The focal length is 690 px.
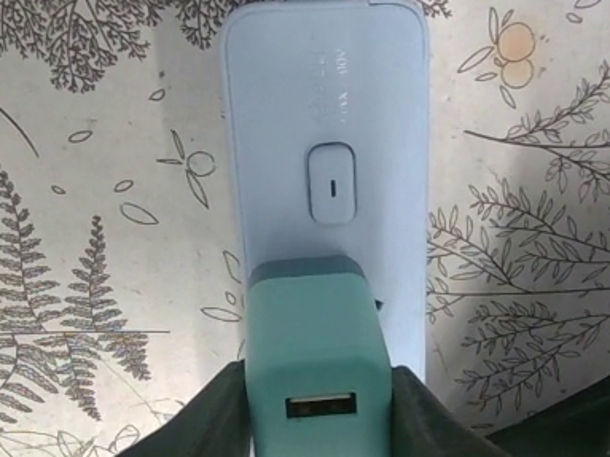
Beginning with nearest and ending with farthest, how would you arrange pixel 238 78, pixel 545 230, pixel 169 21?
pixel 238 78 → pixel 169 21 → pixel 545 230

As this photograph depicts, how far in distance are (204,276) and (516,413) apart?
0.364 ft

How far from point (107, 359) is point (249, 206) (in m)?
0.071

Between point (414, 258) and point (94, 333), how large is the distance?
0.090 metres

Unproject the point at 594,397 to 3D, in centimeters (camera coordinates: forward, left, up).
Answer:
(18.4, -8.1, -4.7)

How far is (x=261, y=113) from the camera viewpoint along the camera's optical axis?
146mm

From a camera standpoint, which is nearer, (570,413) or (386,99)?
(386,99)

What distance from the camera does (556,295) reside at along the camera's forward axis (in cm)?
20.4

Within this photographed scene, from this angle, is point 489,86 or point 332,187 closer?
point 332,187

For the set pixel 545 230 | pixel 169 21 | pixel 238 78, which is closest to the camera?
pixel 238 78

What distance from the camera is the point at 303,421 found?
0.119 m

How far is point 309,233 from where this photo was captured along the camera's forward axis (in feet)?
0.509

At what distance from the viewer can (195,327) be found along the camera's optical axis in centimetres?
19.1

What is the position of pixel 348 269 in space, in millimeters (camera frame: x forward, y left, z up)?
(150, -10, -9)

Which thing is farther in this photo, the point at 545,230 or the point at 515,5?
the point at 545,230

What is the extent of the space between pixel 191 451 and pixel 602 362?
16.5 cm

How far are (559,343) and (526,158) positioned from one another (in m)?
0.062

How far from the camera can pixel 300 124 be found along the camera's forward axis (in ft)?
0.485

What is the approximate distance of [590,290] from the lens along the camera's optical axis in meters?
0.205

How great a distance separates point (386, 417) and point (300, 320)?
2.4 centimetres

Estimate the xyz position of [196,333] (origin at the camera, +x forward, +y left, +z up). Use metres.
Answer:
(0.191, 0.030, -0.030)

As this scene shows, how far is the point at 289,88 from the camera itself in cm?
14.5

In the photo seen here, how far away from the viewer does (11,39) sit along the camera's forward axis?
162 mm
